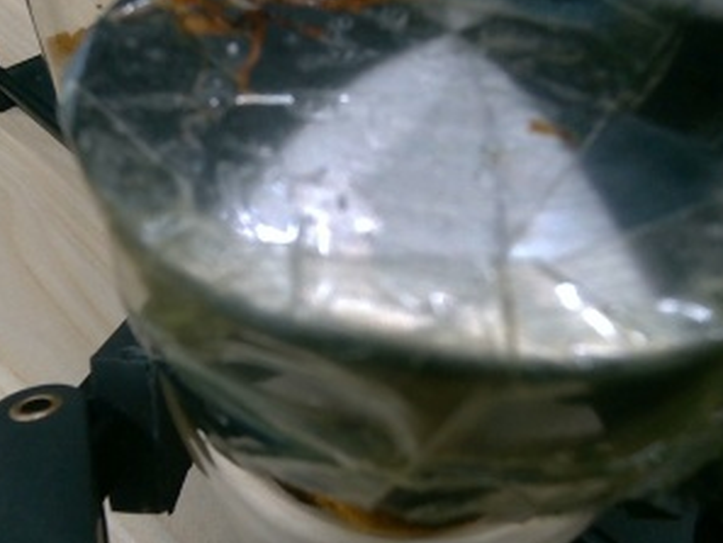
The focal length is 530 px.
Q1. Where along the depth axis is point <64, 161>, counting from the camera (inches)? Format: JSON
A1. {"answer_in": 9}

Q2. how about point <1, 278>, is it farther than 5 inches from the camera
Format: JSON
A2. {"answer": true}

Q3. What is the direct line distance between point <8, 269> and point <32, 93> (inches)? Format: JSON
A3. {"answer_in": 4}

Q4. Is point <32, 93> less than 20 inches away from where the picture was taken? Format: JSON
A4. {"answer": true}

